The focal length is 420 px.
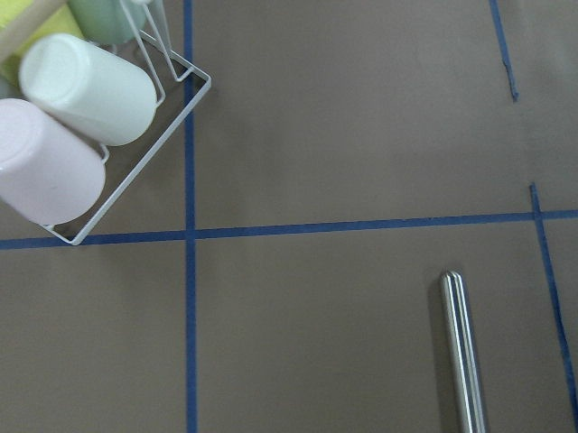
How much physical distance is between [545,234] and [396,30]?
30.7 centimetres

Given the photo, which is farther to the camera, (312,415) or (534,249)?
(534,249)

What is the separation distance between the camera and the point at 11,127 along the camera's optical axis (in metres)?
0.28

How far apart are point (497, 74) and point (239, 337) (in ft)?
1.48

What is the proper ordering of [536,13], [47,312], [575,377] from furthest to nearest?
1. [536,13]
2. [575,377]
3. [47,312]

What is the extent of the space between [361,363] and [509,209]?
9.90 inches

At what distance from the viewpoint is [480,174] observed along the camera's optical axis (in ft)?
1.64

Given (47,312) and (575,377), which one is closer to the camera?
(47,312)

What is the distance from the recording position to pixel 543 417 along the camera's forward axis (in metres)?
0.44

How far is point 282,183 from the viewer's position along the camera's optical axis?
465 mm

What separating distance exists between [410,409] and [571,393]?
0.605ft

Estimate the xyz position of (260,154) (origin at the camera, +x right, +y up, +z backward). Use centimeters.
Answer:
(-3.2, 7.2, -46.9)

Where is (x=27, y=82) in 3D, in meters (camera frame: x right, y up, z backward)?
(-0.186, 0.097, -0.297)

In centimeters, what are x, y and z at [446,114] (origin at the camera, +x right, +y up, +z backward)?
(19.1, 12.8, -51.2)

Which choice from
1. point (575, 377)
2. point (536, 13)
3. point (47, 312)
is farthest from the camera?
point (536, 13)

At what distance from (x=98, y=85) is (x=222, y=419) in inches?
12.41

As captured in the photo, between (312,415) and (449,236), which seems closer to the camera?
(312,415)

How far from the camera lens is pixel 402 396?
0.43 metres

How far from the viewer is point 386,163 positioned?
487 mm

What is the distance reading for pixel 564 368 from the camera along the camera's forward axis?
1.505 feet

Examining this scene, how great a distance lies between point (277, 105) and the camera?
1.593 ft

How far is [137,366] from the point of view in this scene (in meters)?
0.40

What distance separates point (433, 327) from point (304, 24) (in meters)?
0.39
